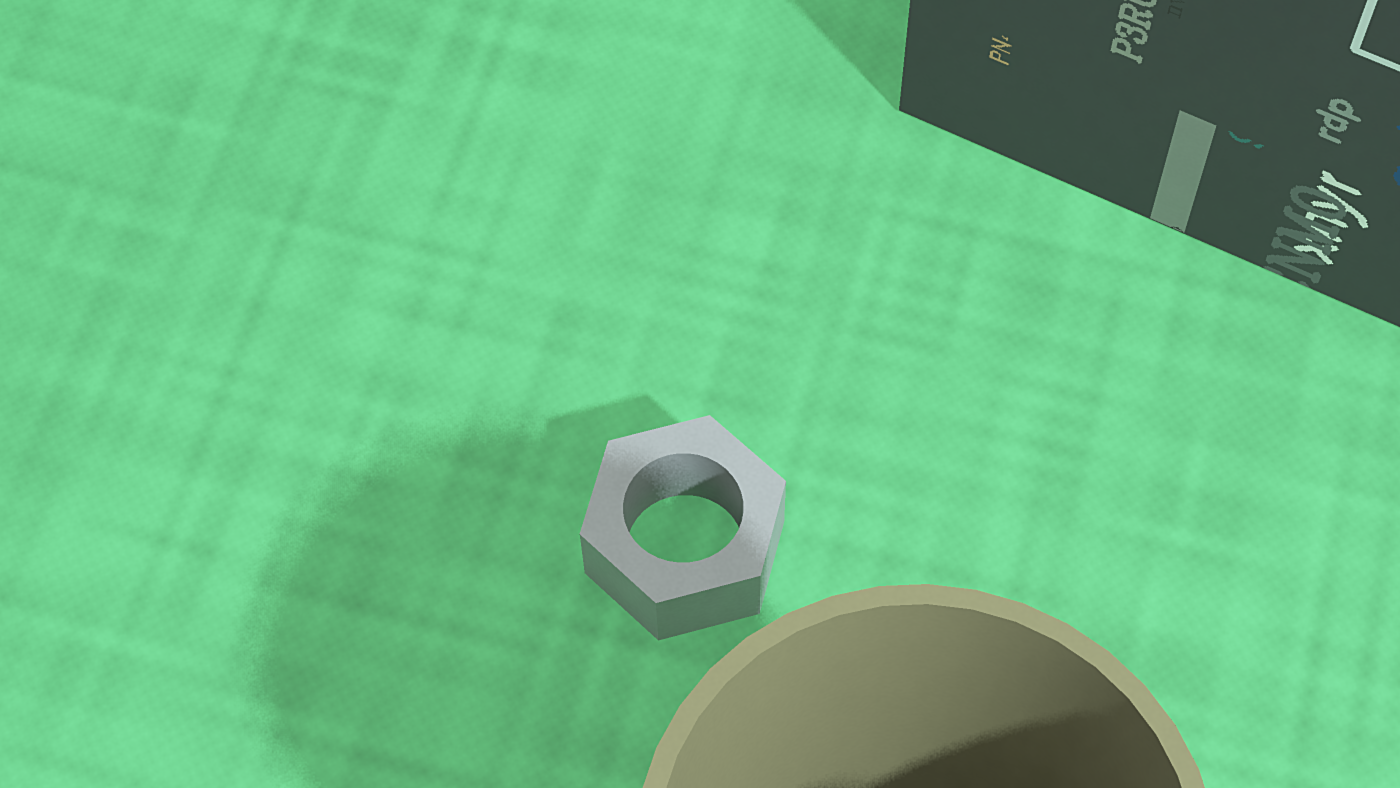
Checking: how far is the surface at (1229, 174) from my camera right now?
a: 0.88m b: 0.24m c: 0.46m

c

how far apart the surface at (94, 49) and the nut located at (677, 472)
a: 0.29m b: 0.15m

b

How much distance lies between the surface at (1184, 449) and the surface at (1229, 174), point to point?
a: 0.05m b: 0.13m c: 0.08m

a

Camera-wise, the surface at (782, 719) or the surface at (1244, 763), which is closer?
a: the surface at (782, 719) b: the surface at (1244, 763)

a

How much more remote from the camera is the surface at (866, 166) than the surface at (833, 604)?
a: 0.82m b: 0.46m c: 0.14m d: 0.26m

c

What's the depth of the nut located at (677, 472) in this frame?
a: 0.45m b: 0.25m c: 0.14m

a

